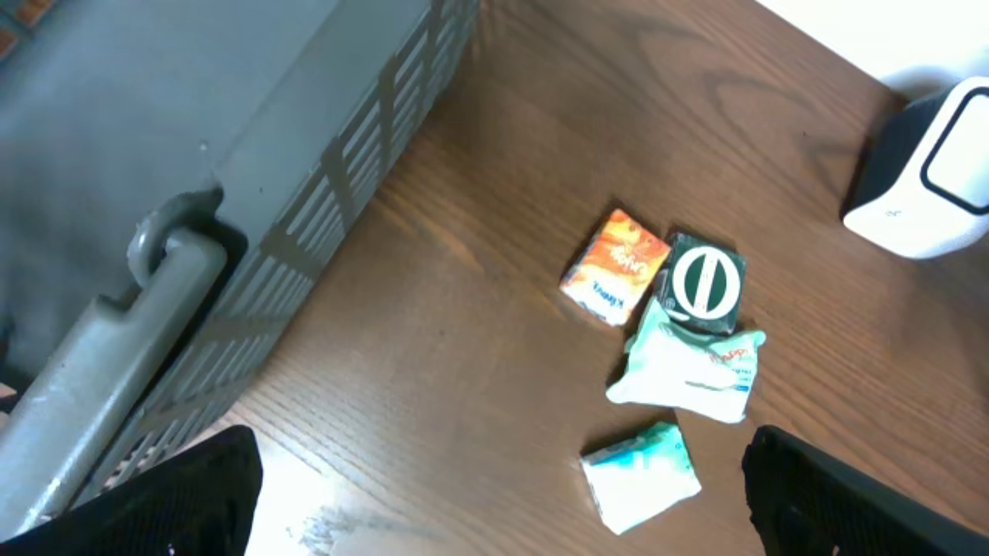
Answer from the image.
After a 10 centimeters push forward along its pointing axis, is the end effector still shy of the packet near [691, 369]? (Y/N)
Y

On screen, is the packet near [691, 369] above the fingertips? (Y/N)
Y

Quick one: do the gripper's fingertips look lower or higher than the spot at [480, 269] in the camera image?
lower

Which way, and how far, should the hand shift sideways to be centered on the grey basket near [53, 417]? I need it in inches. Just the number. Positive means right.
-3.1

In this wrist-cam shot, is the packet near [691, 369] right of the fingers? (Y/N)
Y

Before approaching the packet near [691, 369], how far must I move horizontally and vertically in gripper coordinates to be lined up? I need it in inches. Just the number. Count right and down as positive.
5.5, 5.8

